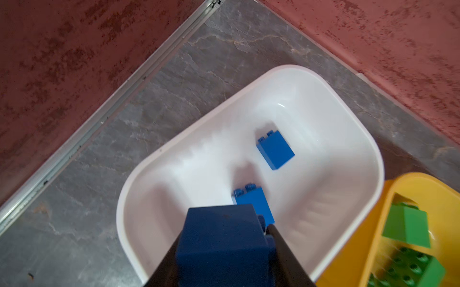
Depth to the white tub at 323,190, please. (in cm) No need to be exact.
21 cm
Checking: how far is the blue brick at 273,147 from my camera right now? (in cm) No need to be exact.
21 cm
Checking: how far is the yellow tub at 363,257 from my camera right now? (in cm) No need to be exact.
15 cm
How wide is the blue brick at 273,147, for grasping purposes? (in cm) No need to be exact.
3 cm
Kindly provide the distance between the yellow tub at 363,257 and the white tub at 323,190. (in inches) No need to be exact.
3 in
